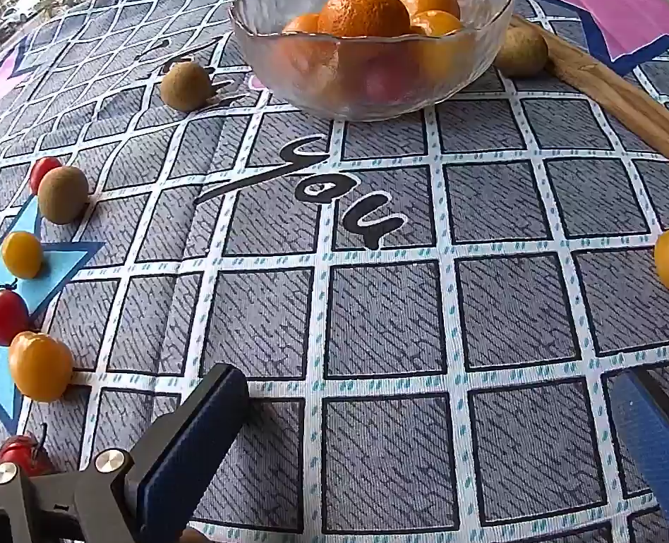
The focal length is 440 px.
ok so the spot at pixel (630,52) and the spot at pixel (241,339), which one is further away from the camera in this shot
The spot at pixel (630,52)
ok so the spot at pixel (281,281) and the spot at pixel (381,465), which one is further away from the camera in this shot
The spot at pixel (281,281)
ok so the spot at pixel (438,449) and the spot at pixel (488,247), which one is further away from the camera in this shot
The spot at pixel (488,247)
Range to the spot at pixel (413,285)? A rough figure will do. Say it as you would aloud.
One hundred thirty-one millimetres
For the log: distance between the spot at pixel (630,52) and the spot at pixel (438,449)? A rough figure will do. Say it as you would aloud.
Two hundred thirty-seven millimetres
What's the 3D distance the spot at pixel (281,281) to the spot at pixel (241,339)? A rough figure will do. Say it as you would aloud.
Twenty-three millimetres
